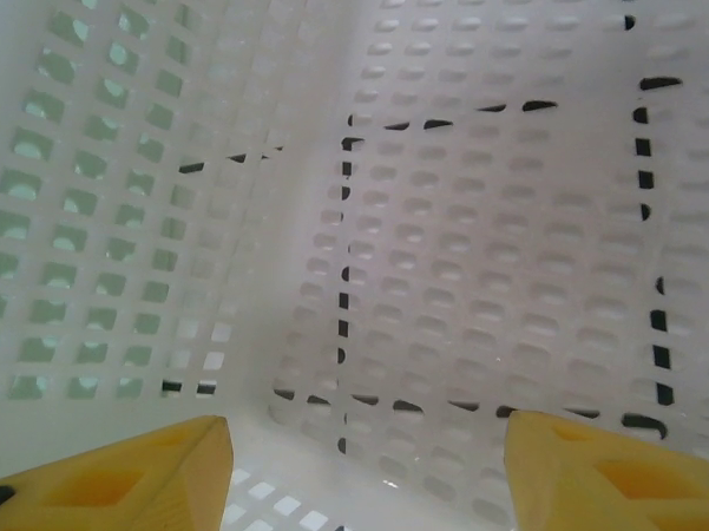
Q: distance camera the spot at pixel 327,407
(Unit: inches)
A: 6.5
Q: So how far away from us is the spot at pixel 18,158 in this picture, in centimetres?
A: 11.3
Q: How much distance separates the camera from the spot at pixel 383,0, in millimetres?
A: 181
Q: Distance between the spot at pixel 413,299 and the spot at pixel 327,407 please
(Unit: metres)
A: 0.050
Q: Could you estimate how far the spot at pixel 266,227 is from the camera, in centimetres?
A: 17.1
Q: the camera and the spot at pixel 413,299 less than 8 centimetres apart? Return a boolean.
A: False
